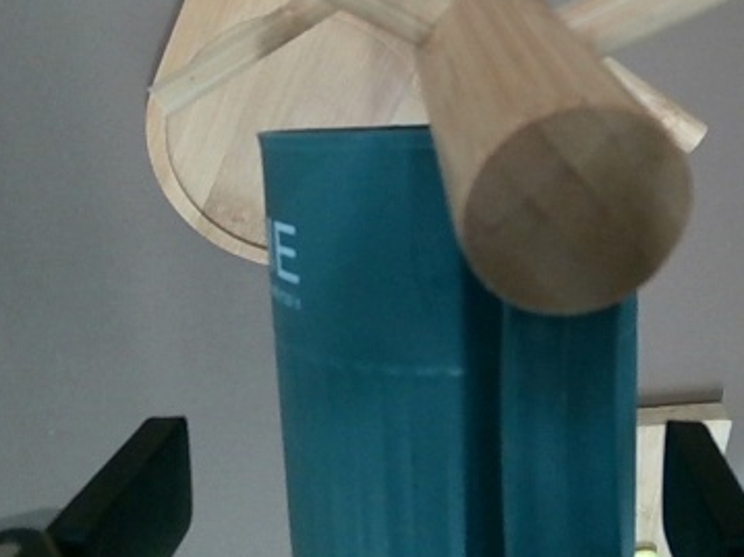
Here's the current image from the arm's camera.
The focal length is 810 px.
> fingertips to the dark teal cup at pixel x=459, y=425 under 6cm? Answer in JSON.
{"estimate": true}
